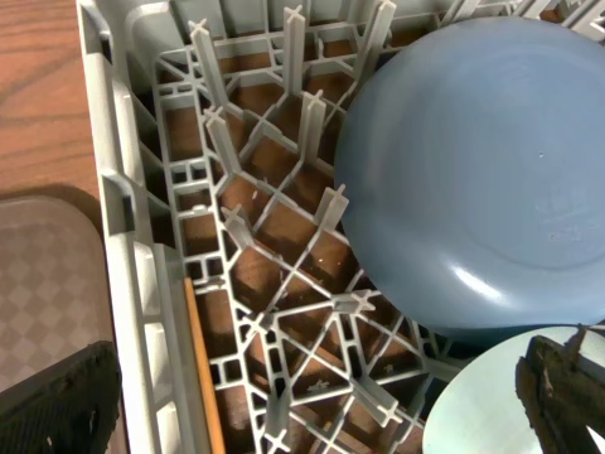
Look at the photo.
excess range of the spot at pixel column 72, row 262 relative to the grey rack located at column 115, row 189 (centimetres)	8.0
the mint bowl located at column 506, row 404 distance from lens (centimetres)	18.0
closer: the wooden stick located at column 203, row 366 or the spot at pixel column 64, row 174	wooden stick located at column 203, row 366
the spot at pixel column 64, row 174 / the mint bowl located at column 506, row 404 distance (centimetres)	30.6
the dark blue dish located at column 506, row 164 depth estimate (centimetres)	20.0
